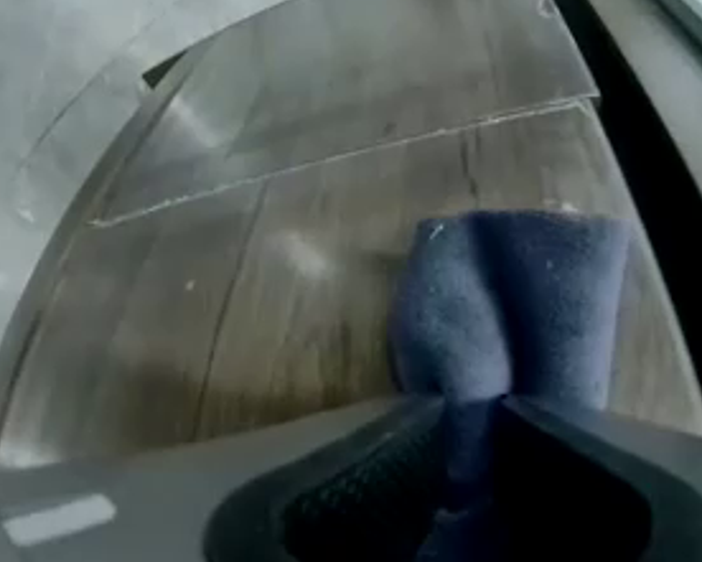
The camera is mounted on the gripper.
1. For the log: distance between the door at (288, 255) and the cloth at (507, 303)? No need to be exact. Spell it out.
Thirteen centimetres.
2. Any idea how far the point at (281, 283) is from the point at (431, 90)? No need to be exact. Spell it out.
Sixteen centimetres.
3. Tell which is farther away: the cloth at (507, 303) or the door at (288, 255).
The door.
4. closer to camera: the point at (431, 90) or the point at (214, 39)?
The point at (431, 90).
